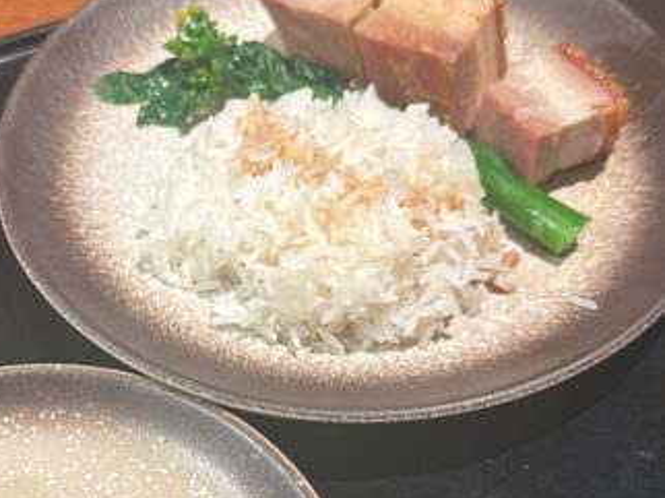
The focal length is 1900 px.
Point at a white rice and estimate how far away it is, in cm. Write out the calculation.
Location: (325, 222)
Endpoints: (151, 205), (515, 251)
Apparent span = √((515 - 151)² + (251 - 205)²) = 367 px
Actual span ≈ 10.8 cm
Distance = focal length × actual span / apparent span = 1900 × 10.8 / 367 = 55.9 cm
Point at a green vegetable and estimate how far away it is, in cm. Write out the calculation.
Location: (213, 75)
Endpoints: (96, 83), (337, 73)
Apparent span = √((337 - 96)² + (83 - 73)²) = 241 px
Actual span ≈ 8.0 cm
Distance = focal length × actual span / apparent span = 1900 × 8.0 / 241 = 63.1 cm
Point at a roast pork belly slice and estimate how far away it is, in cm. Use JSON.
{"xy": [434, 40], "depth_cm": 59.7}
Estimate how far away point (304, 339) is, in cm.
54.9
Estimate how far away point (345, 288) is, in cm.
54.2
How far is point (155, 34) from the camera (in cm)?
64.5
